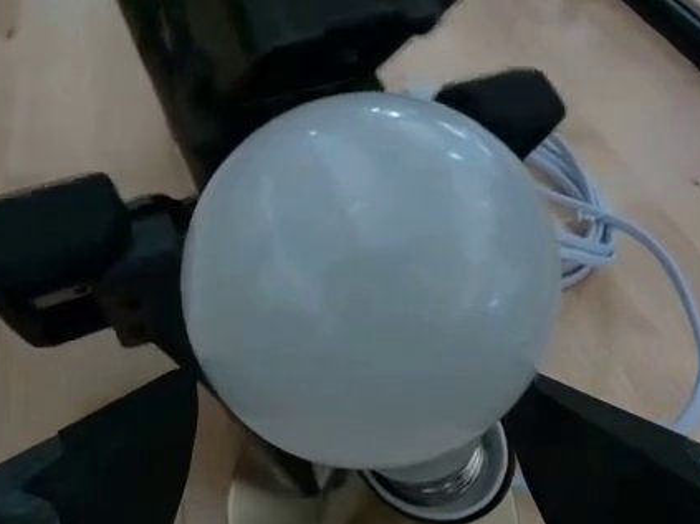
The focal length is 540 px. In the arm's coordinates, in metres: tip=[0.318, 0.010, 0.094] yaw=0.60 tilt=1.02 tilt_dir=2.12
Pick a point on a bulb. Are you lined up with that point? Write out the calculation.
Bulb: at (371, 266)
Where the gripper would land if lowered vertically: (352, 392)
Offset right in the picture ≈ -0.004 m
Offset up in the picture ≈ -0.003 m
Picture right, in the arm's axes = (cos(yaw), sin(yaw)) = (cos(0.60), sin(0.60)) = (0.825, 0.565)
Picture up, in the arm's axes = (-sin(yaw), cos(yaw)) = (-0.565, 0.825)
Move = offset right · picture right + offset up · picture up = -0.004 · (0.825, 0.565) + (-0.003) · (-0.565, 0.825) = (-0.002, -0.005) m
New position = tip + move = (0.318, 0.010) + (-0.002, -0.005) = (0.316, 0.005) m
Length of the move = √((-0.002)² + (-0.005)²) = 0.005 m
Lined up (within 0.02 m)? 0.005 < 0.02, so yes
